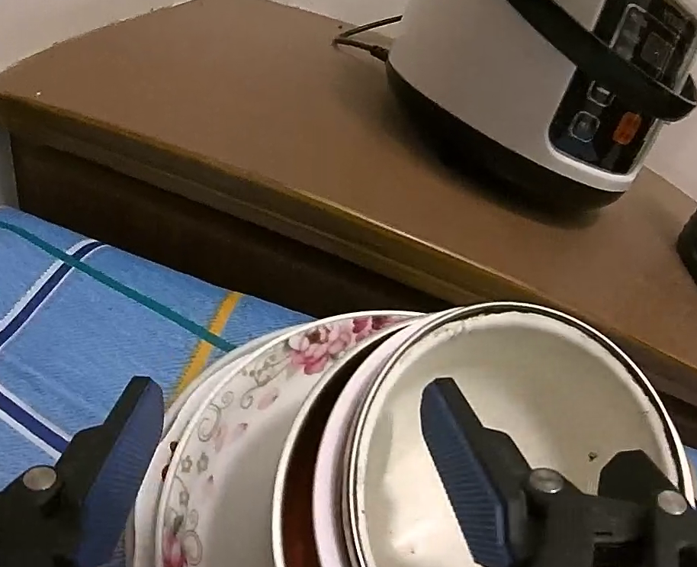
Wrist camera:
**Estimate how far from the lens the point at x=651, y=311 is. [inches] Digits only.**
10.5

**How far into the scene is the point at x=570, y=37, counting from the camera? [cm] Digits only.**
20.3

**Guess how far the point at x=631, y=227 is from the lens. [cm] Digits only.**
35.6

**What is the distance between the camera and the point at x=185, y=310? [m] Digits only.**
0.207

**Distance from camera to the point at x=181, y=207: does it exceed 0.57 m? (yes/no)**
no

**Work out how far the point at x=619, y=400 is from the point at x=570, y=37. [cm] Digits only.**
18.2

